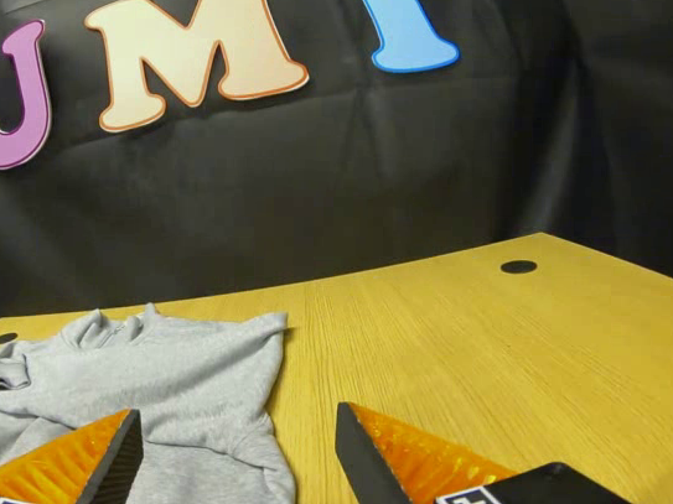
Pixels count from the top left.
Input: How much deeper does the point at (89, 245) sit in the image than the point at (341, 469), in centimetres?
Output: 40.7
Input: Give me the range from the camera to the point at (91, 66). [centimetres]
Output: 56.5
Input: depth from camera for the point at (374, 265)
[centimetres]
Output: 74.2
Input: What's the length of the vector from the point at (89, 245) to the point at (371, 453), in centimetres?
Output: 72.7
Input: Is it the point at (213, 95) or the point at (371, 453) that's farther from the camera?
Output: point at (213, 95)
